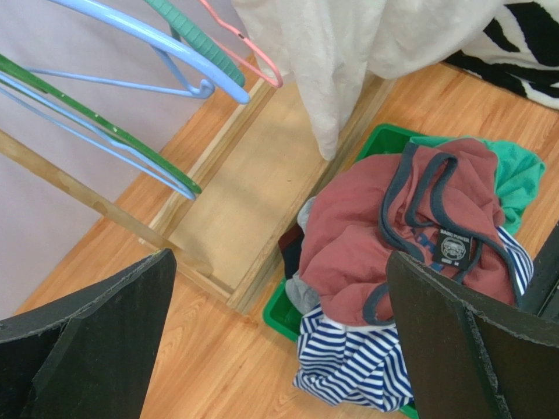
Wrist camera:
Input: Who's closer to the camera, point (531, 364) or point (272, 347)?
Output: Point (531, 364)
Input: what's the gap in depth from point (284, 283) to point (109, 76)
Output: 12.3 cm
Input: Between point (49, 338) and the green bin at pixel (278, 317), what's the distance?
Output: 49.3 cm
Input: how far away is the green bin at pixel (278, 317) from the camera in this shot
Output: 54.4 cm
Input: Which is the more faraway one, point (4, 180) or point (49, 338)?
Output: Point (4, 180)
